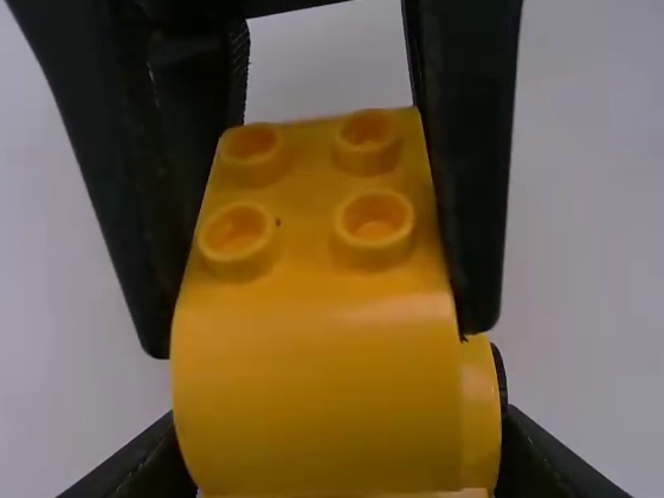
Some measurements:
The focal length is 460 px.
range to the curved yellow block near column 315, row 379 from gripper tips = 4.6 centimetres
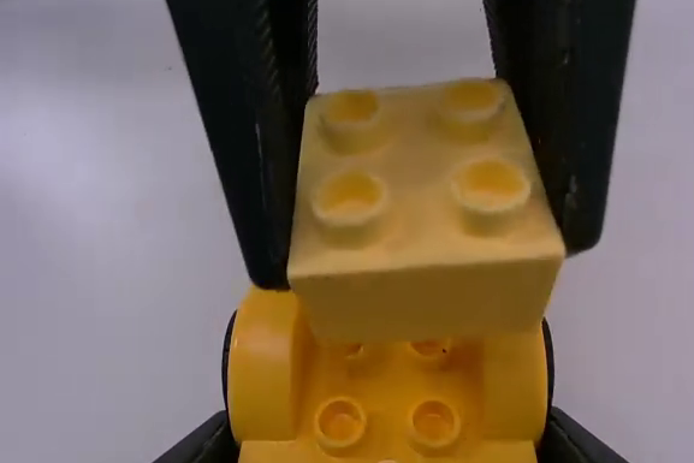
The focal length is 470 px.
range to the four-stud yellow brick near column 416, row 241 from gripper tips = 5.4 centimetres
